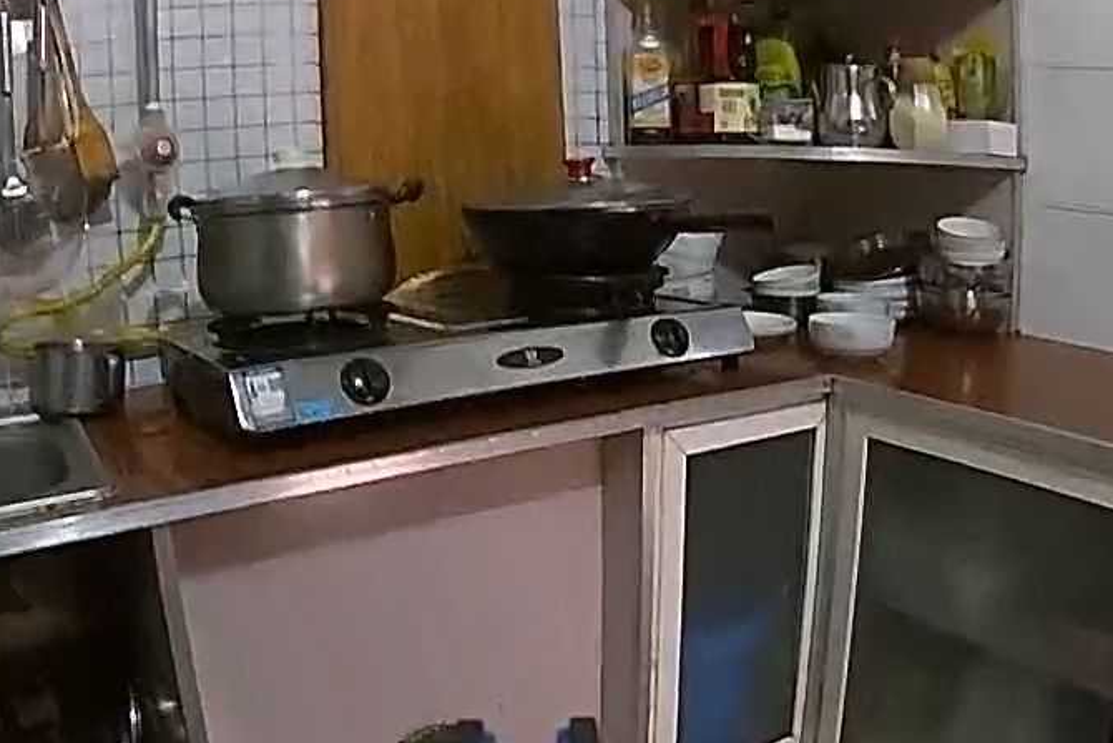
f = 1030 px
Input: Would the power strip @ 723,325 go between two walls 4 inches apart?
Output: I don't see the power strip anywhere in the frame.
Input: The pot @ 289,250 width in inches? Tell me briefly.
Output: Side to side, the width of the pot @ 289,250 is about 9.4 inches.
